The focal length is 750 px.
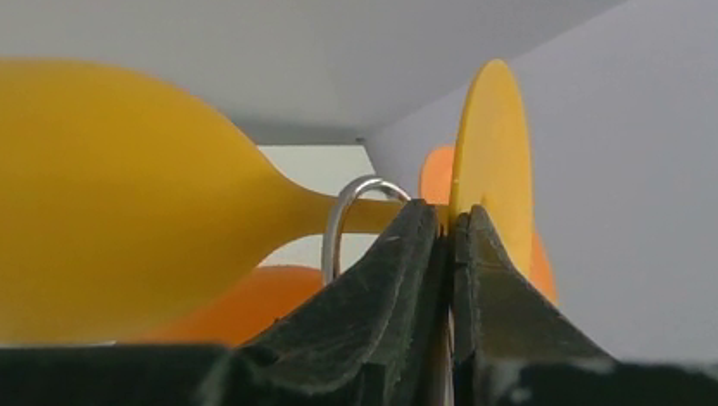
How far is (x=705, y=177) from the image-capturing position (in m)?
0.96

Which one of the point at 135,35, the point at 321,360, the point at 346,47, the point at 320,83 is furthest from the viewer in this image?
the point at 320,83

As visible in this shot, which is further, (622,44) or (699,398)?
(622,44)

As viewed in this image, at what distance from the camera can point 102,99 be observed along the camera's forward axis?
0.16 m

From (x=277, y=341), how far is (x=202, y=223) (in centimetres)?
8.0

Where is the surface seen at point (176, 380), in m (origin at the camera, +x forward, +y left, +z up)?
(0.036, 0.008, -0.008)

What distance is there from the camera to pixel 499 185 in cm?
17.4

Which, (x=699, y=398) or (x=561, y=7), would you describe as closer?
(x=699, y=398)

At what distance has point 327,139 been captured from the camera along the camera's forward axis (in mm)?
1066

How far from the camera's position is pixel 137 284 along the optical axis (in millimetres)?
160

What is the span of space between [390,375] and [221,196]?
0.315 ft

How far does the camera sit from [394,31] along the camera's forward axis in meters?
0.76

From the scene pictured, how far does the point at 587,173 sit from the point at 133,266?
0.94 metres

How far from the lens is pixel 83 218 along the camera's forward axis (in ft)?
0.51

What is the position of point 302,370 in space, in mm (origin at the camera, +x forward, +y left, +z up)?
(74, 5, -16)

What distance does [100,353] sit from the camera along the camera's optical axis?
0.125 feet

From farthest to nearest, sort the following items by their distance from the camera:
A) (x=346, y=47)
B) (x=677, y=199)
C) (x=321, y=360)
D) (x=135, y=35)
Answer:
(x=677, y=199)
(x=346, y=47)
(x=135, y=35)
(x=321, y=360)

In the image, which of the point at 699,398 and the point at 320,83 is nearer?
the point at 699,398

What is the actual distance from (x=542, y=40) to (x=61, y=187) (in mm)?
945

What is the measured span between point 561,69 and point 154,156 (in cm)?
95.0

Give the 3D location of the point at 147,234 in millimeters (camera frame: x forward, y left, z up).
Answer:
(157, 41, -6)

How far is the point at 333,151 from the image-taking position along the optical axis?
3.329 feet

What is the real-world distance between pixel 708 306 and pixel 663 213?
138mm
